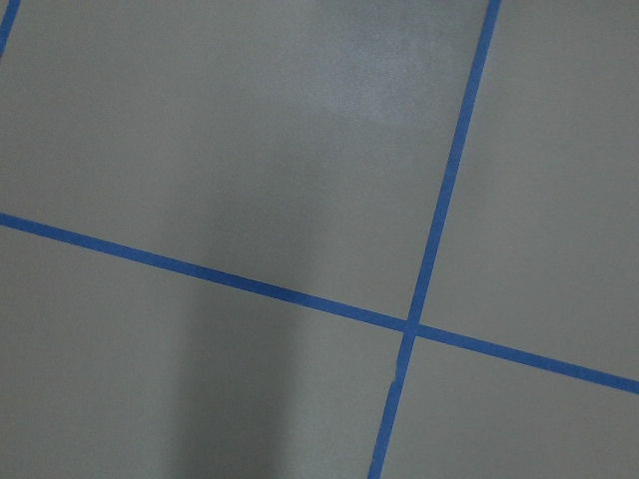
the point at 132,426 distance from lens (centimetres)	36.8
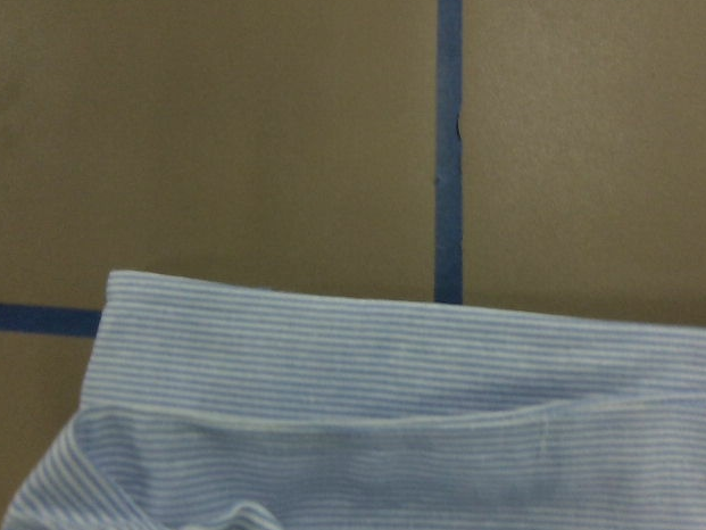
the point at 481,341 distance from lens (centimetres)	16.7
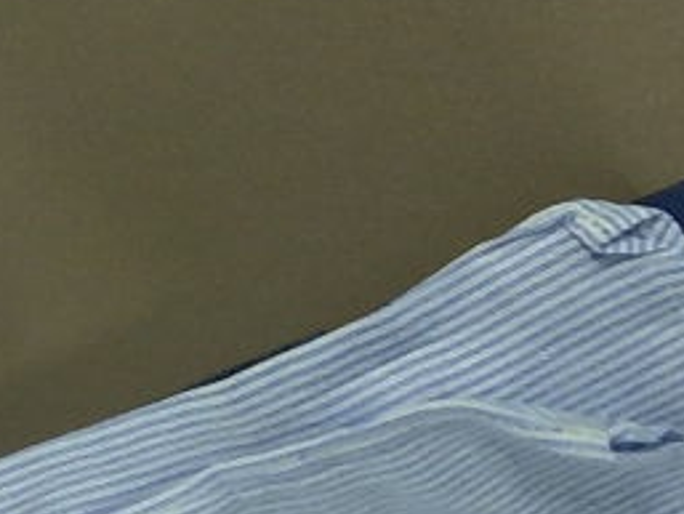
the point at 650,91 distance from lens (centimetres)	23.4
